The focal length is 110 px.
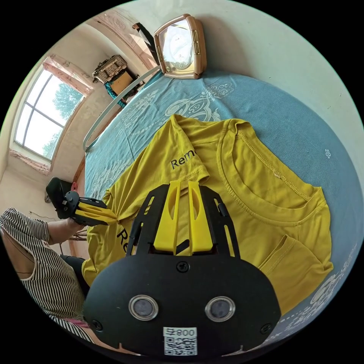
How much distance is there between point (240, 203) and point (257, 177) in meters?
0.06

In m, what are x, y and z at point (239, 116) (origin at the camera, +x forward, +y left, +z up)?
(0.243, -0.161, 0.195)

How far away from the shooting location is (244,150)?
21.1cm

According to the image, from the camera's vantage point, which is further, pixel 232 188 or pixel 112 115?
pixel 112 115

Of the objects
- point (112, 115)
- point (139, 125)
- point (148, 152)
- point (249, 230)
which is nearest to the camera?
point (249, 230)

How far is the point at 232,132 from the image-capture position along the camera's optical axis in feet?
0.76

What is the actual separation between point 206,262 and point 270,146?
0.28m

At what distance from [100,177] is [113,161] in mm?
135

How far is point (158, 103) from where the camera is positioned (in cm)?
43.8

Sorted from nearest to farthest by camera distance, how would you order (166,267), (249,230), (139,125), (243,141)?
(166,267)
(249,230)
(243,141)
(139,125)

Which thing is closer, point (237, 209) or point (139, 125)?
point (237, 209)

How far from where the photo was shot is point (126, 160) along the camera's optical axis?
403 mm

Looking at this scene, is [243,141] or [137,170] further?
[137,170]

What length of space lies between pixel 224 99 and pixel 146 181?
37.2 centimetres

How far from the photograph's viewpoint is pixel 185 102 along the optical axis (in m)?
0.36

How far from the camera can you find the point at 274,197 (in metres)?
0.17

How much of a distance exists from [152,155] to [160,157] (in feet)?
0.09

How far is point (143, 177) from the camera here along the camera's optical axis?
310 mm

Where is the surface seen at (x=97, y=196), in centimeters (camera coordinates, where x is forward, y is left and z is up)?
(44.1, 44.0, -6.0)

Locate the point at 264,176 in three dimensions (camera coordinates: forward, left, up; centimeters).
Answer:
(18.4, -17.0, 1.7)

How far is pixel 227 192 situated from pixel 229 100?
311 millimetres

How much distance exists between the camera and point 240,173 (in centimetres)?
20.9

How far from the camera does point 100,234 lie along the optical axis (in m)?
0.35
